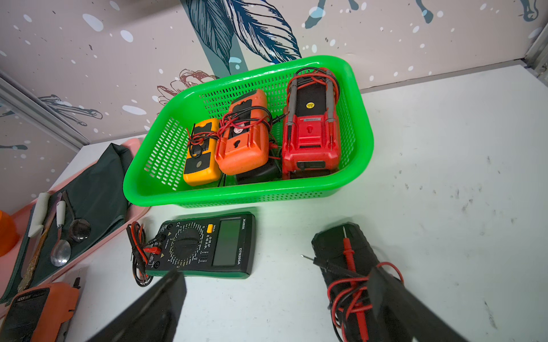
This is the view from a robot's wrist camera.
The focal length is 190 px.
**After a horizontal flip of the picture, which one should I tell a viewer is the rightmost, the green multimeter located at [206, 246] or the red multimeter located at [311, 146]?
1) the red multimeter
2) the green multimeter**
2

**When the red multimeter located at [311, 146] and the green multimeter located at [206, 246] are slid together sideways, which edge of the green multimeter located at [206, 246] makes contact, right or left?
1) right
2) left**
1

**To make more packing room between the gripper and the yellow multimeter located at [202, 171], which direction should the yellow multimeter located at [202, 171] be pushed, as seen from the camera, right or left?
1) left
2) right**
1

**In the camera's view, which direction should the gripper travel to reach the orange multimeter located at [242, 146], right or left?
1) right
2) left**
2

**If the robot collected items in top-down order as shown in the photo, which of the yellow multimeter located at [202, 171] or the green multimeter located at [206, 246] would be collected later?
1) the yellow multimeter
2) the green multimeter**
2

